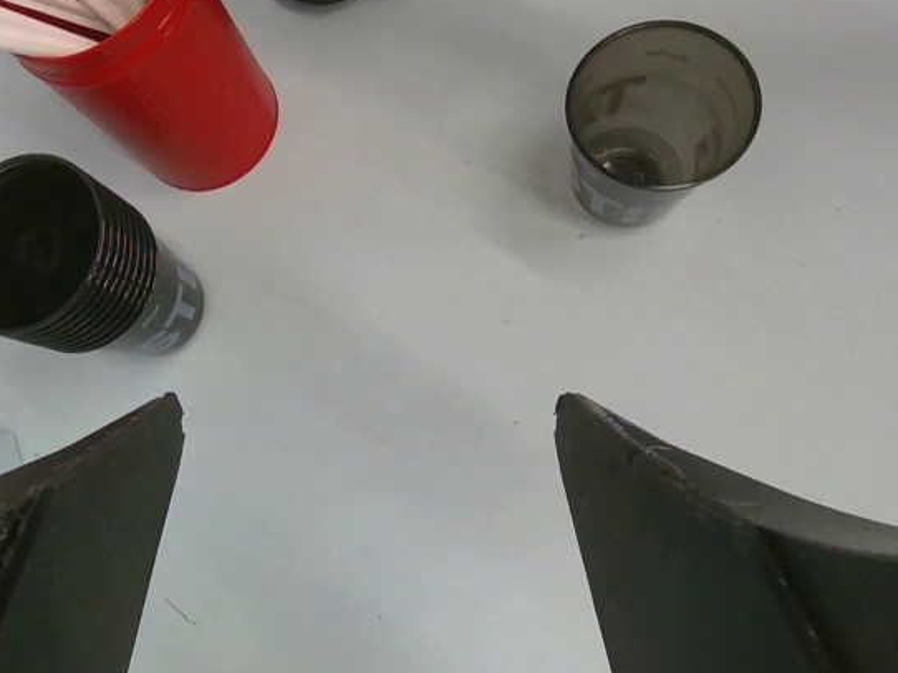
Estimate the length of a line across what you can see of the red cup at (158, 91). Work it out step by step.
True size ≈ 9.5 cm
Edges: (111, 135), (234, 24)
Size in the image = √((234 - 111)² + (135 - 24)²) = 166 px
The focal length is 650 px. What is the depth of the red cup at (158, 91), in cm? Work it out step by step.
Depth = focal length × true size / size in the image = 650 × 9.5 / 166 = 37.2 cm
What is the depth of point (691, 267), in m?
0.380
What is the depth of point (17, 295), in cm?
34.4
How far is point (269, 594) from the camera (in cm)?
38.8
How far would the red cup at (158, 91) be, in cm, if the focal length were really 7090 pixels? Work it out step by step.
Depth = focal length × true size / size in the image = 7090 × 9.5 / 166 = 405.8 cm
